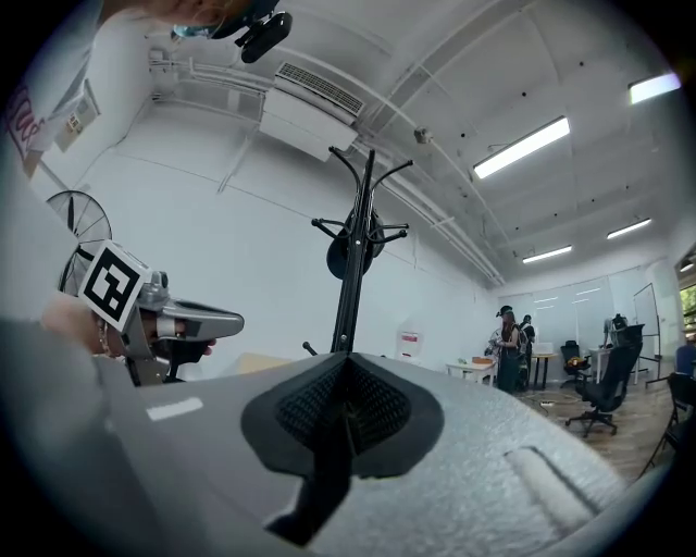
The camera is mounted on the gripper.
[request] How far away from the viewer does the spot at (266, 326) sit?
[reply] Around 4.0 ft.
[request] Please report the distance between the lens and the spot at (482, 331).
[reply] Around 10.2 ft.
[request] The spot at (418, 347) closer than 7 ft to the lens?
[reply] Yes.
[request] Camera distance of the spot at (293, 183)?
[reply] Around 5.1 ft.
